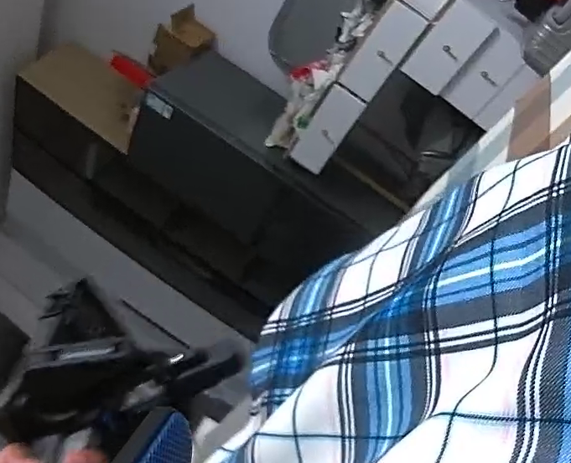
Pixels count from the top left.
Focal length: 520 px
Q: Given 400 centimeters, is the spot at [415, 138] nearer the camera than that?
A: Yes.
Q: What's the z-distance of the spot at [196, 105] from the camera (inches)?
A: Estimated at 77.5 inches.
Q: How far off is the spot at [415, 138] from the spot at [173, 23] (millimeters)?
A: They're about 1167 millimeters apart.
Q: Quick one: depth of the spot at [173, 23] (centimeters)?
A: I'd say 209.1 centimeters.
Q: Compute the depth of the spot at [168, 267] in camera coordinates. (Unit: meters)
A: 2.830 meters.
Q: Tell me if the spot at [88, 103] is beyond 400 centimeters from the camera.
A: No.
